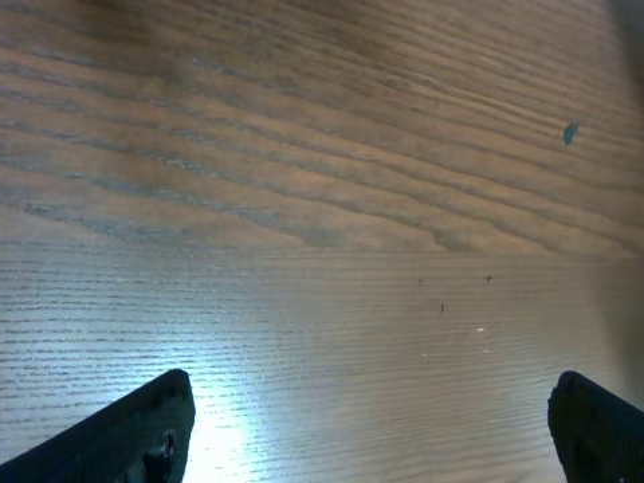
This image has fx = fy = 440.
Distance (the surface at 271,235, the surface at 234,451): 11.8 cm
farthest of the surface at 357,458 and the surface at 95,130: the surface at 357,458
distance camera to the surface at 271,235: 21.9 cm
